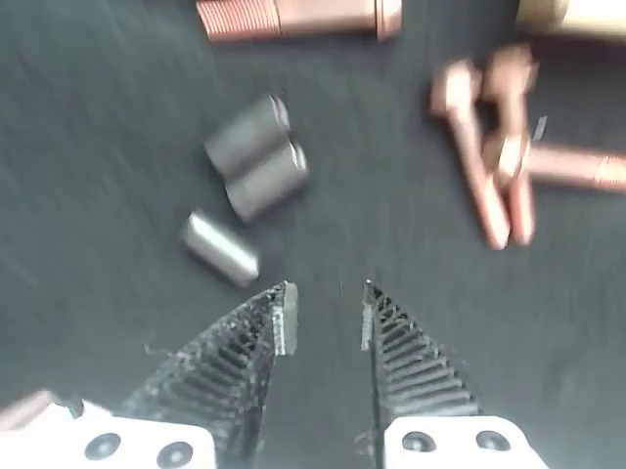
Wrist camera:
larger camera distance the spot at pixel (471,401) or the counter at (99,147):
the counter at (99,147)
larger camera distance the spot at pixel (327,424) or the spot at pixel (332,143):
the spot at pixel (327,424)
larger camera distance the sleeves at (256,169) or the spot at pixel (279,432):
the spot at pixel (279,432)
larger camera distance the spot at pixel (399,24) or the spot at pixel (335,300):
the spot at pixel (335,300)
the spot at pixel (45,197) depth value:
20.9 cm
